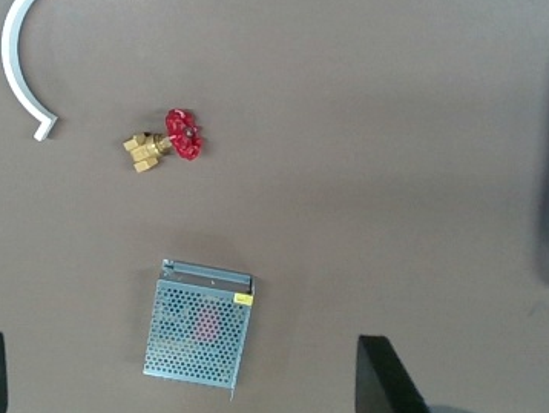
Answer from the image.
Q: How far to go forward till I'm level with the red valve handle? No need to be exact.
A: 41 centimeters
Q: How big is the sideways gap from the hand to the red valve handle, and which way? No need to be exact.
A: Left: 3 centimeters
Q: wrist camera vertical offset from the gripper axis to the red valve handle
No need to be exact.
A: Up: 5 centimeters
